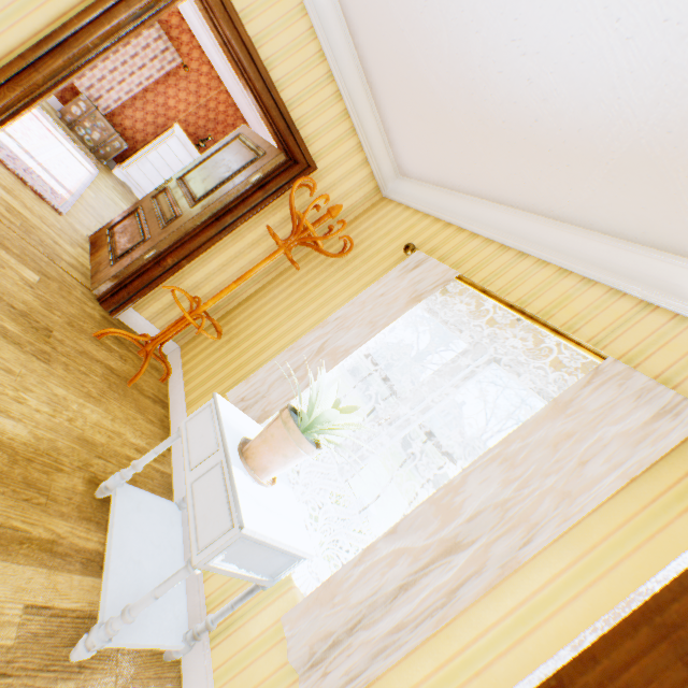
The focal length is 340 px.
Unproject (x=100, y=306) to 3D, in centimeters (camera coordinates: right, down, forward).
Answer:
(-228, -35, 322)

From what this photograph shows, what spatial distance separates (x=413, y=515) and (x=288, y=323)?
203 centimetres

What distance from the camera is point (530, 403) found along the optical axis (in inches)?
2559

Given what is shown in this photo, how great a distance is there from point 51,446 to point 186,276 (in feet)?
6.61

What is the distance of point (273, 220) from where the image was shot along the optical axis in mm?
3508

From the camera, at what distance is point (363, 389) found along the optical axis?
7769 cm

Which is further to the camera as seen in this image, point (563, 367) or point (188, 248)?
point (188, 248)

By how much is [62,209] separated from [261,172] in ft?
7.74

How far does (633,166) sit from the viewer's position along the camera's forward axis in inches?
65.1

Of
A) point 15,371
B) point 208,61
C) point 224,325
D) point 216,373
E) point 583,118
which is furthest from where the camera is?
point 208,61

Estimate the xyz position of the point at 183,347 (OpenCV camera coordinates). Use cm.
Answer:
(-175, 4, 374)

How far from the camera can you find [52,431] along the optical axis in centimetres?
191

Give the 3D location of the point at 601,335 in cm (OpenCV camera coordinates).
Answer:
(133, -4, 178)

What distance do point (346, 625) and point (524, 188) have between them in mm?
2677

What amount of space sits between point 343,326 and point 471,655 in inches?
73.9

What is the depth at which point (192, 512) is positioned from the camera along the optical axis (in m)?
1.44

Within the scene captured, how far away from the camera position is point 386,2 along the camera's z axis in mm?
2320

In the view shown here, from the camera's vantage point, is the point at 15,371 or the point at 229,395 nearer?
the point at 15,371

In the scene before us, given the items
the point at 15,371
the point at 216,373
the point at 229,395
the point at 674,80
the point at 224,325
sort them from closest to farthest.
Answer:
the point at 674,80, the point at 15,371, the point at 229,395, the point at 216,373, the point at 224,325

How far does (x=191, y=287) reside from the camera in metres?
3.52

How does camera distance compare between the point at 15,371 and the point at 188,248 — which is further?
the point at 188,248

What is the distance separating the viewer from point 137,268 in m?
3.30

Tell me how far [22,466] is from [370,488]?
34.6m
